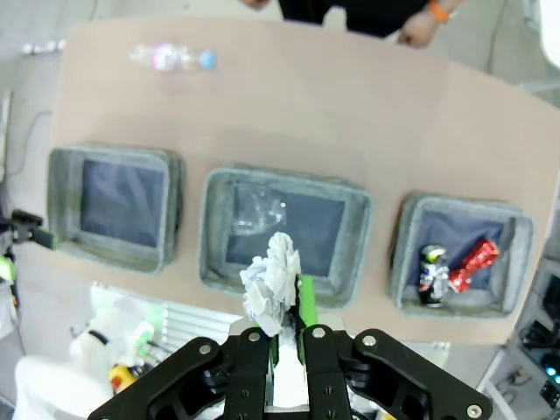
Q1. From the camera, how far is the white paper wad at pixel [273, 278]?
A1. Relative to the camera, the white paper wad at pixel [273, 278] sits at a depth of 129mm.

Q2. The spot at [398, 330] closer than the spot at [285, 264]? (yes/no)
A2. no

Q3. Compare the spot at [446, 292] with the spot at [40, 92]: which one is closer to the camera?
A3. Between the spot at [446, 292] and the spot at [40, 92], the lens is nearest to the spot at [446, 292].

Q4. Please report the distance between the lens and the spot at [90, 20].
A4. The z-distance from the camera to the spot at [90, 20] is 1324mm.

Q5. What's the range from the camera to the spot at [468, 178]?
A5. The spot at [468, 178] lies at roughly 569mm from the camera.

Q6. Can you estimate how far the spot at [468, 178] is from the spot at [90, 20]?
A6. The actual distance between the spot at [90, 20] and the spot at [468, 178] is close to 1921mm.

